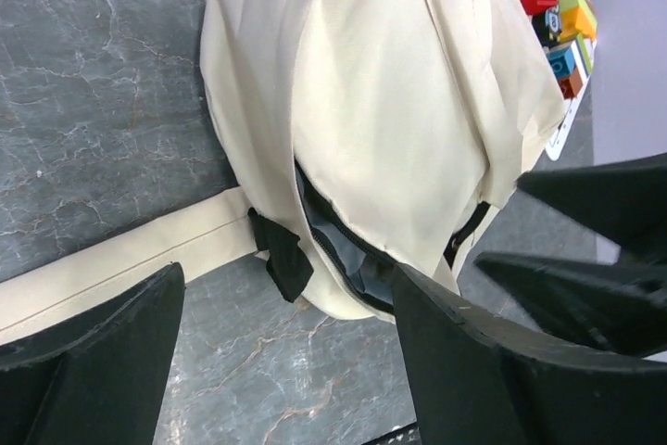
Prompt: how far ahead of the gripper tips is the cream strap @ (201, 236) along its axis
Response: 9.2 cm

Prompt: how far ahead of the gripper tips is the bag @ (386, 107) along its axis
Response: 15.7 cm

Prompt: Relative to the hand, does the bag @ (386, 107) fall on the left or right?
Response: Right

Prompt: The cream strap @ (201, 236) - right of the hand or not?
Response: No

